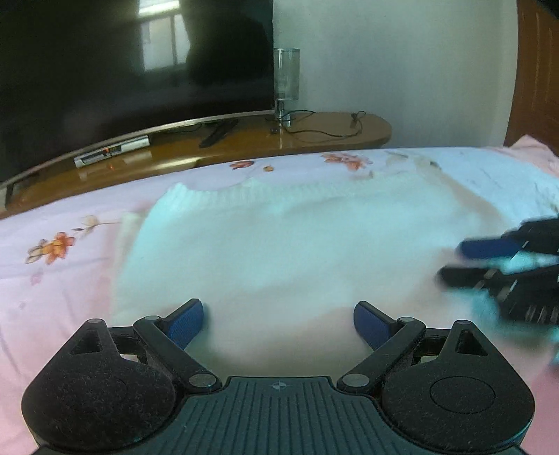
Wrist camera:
**Question:** What distance separates the point at x=370, y=289 from the camera?
**Answer:** ~164mm.

**Question:** What distance separates the point at x=148, y=312 from the camera?
**Answer:** ~148mm.

**Question:** What distance separates the point at x=273, y=297 from the camera?
**Answer:** ~160mm.

**Question:** What distance separates the point at x=217, y=146 from the camera?
**Answer:** ~626mm.

**Question:** What distance separates the point at x=173, y=88 from the camera?
**Answer:** ~571mm.

